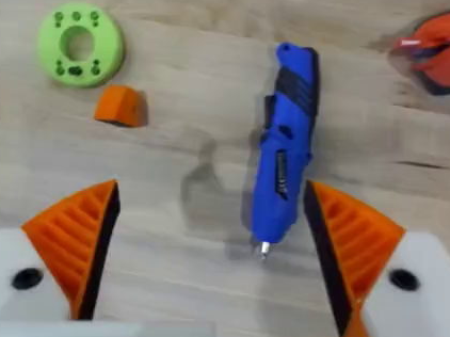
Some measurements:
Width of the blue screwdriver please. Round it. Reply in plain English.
Probably around 5 cm.
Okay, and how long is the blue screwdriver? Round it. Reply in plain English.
Probably 20 cm.
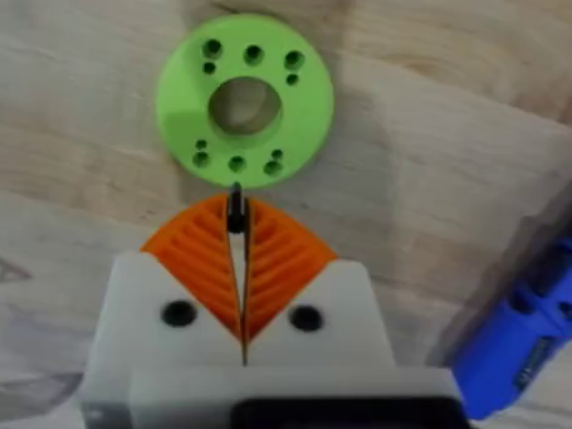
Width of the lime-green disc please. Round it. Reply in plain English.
Probably around 9 cm.
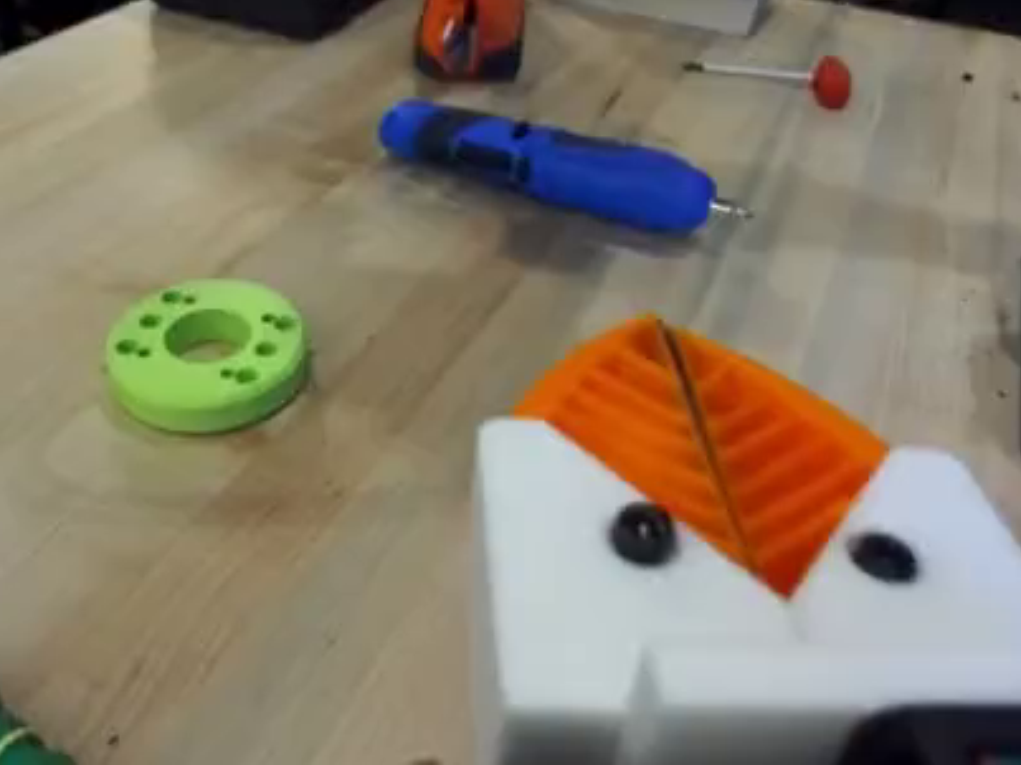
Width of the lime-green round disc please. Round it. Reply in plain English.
Probably around 9 cm.
